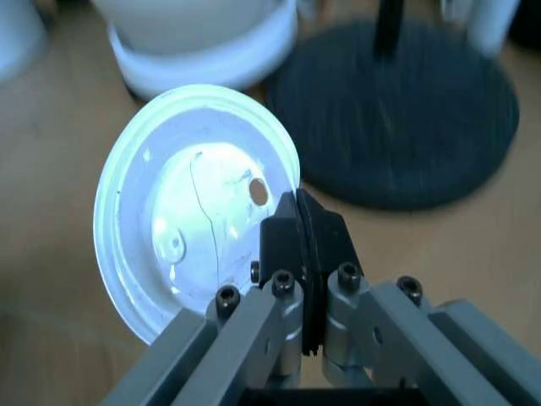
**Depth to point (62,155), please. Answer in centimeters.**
Approximately 54.6 cm.

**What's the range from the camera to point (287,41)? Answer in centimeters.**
54.0 cm, roughly.

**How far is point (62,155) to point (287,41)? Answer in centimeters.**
About 48.1 cm apart.

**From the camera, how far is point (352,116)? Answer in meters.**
It's 0.436 m away.

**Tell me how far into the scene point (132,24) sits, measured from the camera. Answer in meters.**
It's 0.448 m away.

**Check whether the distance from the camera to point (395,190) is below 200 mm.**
No

